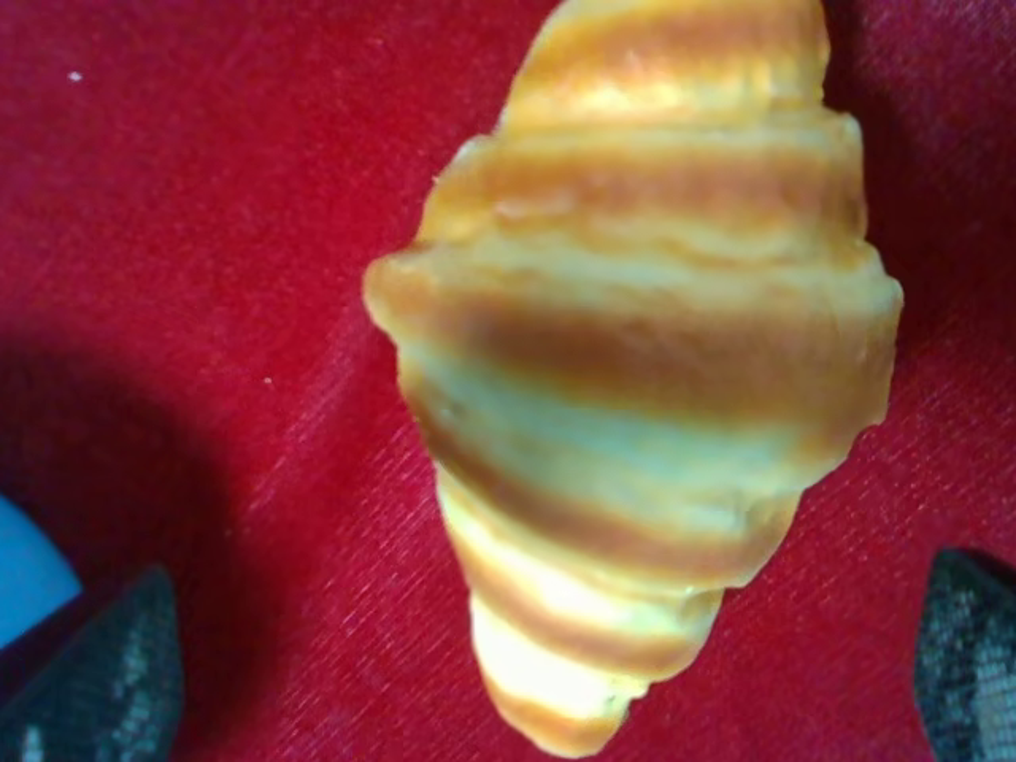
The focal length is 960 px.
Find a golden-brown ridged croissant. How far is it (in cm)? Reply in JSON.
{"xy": [635, 365], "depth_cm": 13.0}
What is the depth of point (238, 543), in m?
0.203
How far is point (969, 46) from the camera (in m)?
0.163
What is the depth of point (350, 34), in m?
0.168
